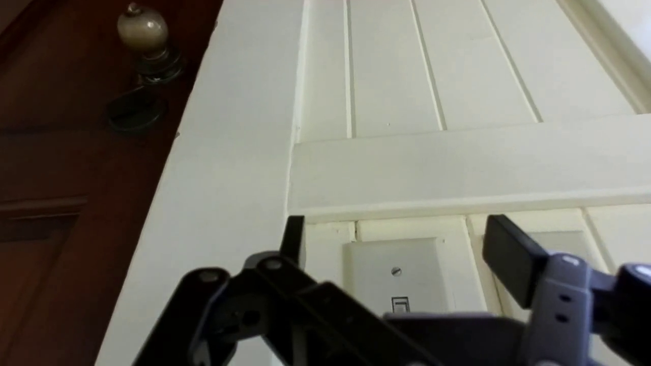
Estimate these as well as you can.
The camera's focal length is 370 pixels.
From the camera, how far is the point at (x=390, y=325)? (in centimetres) 8.3 centimetres
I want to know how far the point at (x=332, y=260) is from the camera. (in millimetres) 266 millimetres
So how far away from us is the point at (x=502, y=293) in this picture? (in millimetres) 239 millimetres
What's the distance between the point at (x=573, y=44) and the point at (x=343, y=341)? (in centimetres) 43.0 centimetres
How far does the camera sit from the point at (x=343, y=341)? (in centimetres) 8.0 centimetres
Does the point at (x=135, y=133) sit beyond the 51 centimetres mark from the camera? No
